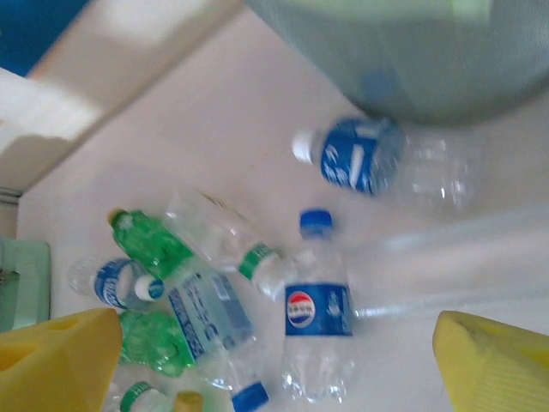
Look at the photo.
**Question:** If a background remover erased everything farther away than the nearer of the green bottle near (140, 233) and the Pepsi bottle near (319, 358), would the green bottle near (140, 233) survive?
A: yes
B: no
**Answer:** B

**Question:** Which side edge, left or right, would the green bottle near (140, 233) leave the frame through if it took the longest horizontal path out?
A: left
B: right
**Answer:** B

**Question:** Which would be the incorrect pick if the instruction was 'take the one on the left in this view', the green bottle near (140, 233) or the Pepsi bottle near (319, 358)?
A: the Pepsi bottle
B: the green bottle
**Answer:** A

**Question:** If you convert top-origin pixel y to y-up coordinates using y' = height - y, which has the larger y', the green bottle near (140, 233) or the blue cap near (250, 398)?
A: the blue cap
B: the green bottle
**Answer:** B

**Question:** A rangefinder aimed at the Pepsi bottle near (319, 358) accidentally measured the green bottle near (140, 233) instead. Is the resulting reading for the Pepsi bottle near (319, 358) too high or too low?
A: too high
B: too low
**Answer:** A

